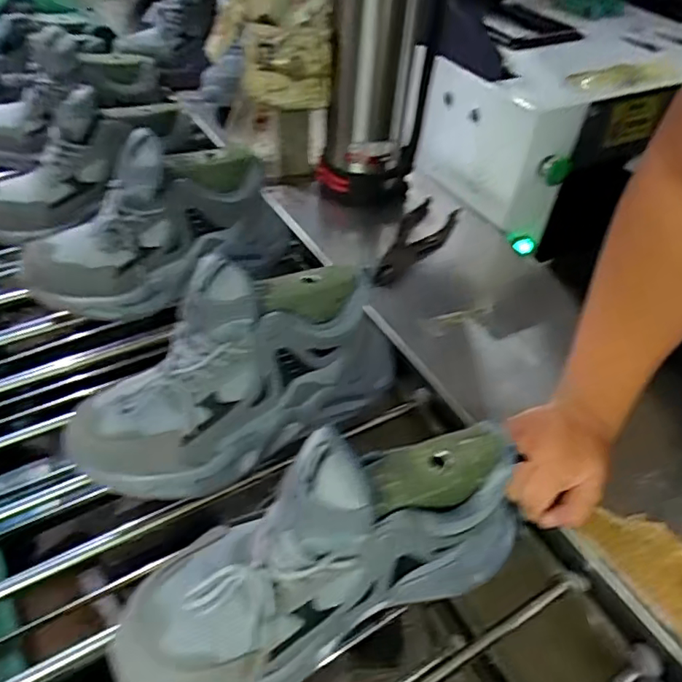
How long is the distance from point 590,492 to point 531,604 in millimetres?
101

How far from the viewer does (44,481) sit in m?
0.821

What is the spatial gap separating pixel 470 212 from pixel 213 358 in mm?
477

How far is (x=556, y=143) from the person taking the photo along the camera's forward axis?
740 millimetres

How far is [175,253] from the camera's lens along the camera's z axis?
618 millimetres

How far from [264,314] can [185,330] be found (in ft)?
0.224

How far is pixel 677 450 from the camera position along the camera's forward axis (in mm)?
763

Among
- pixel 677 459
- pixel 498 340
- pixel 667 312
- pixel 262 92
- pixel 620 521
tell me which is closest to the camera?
pixel 667 312

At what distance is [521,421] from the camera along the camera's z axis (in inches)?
18.67

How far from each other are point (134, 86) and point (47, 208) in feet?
0.984

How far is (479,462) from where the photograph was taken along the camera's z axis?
36.7 cm

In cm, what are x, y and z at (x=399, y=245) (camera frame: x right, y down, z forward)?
(7.3, -12.0, 68.8)

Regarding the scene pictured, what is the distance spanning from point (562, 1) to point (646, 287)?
94.9 cm

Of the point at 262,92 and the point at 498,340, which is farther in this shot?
the point at 262,92

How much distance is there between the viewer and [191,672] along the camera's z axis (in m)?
0.336

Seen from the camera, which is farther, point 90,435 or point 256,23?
point 256,23

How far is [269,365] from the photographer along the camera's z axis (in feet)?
1.542

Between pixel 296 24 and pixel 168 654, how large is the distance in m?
0.650

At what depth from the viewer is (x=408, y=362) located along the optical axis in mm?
578

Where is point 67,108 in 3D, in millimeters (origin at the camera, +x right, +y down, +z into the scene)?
(-315, -268, 631)

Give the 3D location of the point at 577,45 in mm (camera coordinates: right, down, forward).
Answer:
(395, -493, 917)

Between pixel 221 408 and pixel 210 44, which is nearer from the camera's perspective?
pixel 221 408

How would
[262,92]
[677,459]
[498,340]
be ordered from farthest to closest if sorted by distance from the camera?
1. [677,459]
2. [262,92]
3. [498,340]
